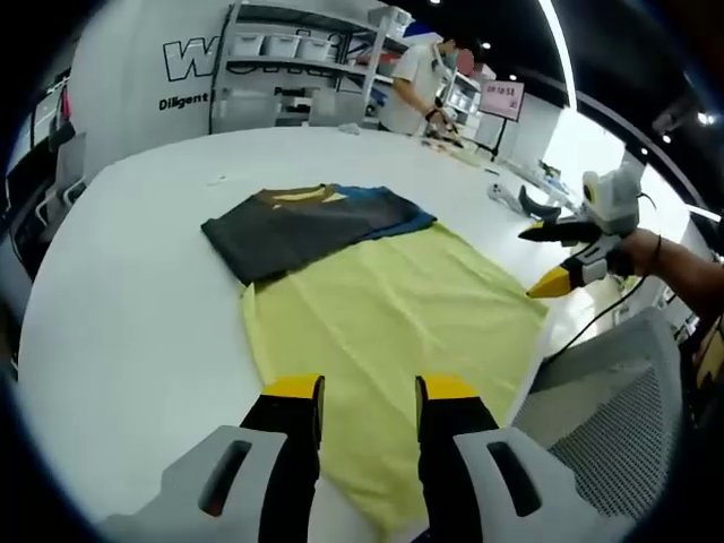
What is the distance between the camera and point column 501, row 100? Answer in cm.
That's 141 cm.

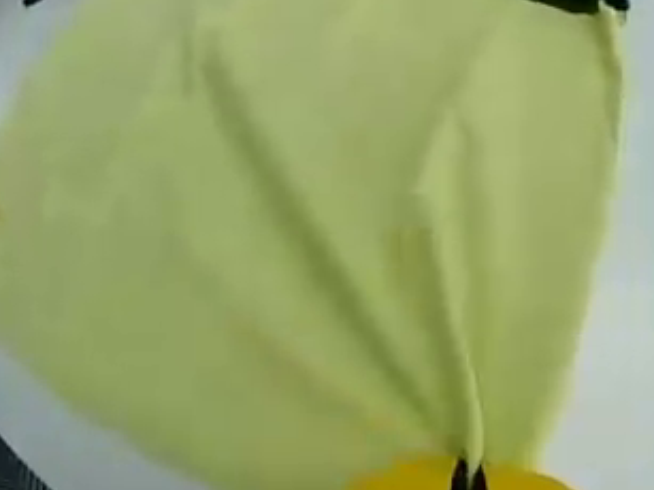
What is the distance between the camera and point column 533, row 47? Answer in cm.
That's 16 cm.

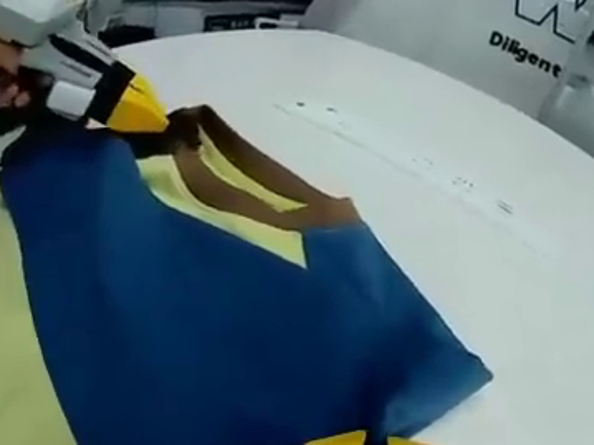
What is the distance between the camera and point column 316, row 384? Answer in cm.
That's 12 cm.

